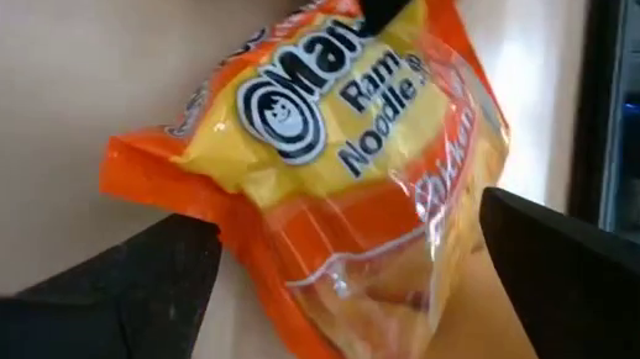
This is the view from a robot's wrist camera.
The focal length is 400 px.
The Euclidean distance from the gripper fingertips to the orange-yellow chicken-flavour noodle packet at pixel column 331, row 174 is 18 mm.
